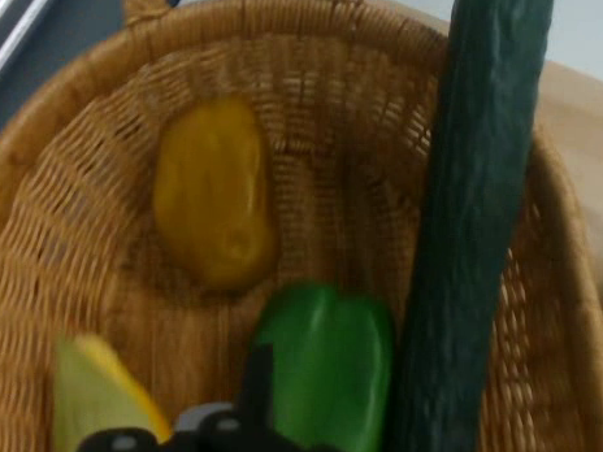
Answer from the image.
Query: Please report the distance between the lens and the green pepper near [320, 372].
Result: Roughly 311 millimetres
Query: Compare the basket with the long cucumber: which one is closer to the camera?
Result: The long cucumber
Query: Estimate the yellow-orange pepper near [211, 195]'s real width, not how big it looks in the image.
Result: Roughly 53 millimetres
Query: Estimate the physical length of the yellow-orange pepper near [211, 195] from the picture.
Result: Roughly 88 millimetres
